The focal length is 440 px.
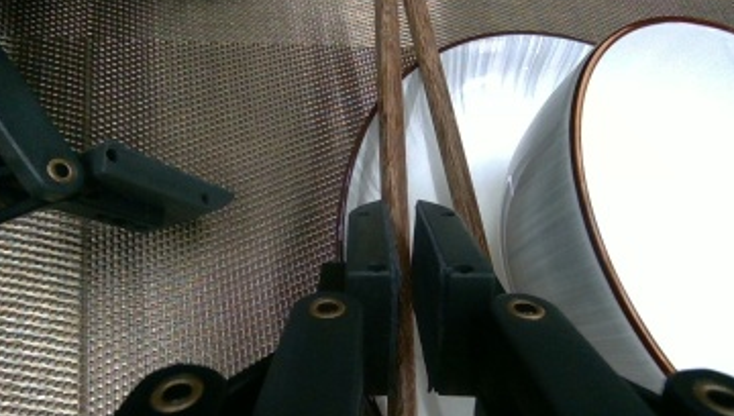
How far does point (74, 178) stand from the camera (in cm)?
8.9

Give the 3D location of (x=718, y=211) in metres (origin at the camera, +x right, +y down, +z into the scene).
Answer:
(0.100, 0.001, 0.128)

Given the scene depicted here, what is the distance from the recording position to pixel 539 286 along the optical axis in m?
0.10

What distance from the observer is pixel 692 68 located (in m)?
0.12

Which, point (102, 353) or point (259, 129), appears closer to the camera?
point (102, 353)

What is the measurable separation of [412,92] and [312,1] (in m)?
0.09

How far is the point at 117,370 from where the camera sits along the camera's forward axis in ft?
0.38

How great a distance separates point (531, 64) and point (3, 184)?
0.17m

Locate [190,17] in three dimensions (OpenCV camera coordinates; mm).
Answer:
(-67, -72, 167)

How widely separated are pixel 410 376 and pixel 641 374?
1.67 inches

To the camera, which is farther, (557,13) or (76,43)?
(557,13)

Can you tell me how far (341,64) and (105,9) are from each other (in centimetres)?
8.7

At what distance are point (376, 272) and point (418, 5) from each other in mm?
93

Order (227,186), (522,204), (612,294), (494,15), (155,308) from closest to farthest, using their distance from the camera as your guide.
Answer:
(612,294) → (522,204) → (155,308) → (227,186) → (494,15)

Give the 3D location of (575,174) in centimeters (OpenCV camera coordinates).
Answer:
(4.1, -0.7, 8.8)

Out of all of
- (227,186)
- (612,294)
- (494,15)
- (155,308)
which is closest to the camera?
(612,294)

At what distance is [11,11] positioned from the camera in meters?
0.15

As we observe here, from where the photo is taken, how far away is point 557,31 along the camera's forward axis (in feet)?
0.73

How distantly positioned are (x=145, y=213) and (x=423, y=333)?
74 millimetres

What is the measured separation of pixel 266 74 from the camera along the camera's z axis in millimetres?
166

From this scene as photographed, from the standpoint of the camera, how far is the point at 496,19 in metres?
0.21

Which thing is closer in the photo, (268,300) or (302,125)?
(268,300)

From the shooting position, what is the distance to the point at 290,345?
62mm
